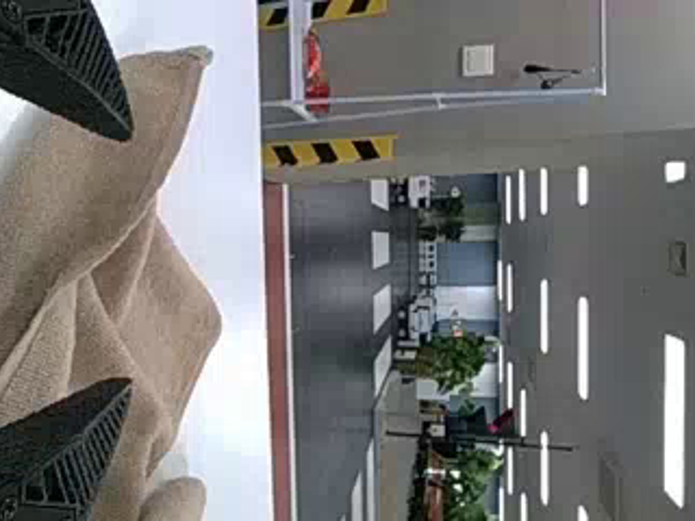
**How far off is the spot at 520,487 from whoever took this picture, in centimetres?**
822.0 cm.

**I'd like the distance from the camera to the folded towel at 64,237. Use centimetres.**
25.0 cm.

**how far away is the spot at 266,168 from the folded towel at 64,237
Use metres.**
2.042 m.

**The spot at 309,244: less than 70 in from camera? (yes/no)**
No.

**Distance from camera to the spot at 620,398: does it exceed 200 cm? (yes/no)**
Yes.

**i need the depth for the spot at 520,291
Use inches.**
295.7 in.

